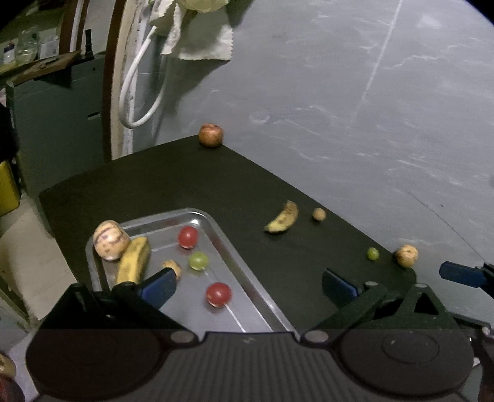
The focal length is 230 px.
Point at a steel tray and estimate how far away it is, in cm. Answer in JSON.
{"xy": [251, 310], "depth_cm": 28.4}
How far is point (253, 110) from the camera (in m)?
0.52
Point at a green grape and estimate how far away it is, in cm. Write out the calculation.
Location: (198, 261)
Opposite edges: (189, 260), (208, 260)
Span in pixels = 208 - 189 = 19 px
Actual span ≈ 2.6 cm
Distance from the camera = focal length × actual span / span in pixels = 230 × 2.6 / 19 = 31.5 cm
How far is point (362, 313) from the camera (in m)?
0.07
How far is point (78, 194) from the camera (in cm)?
33.1
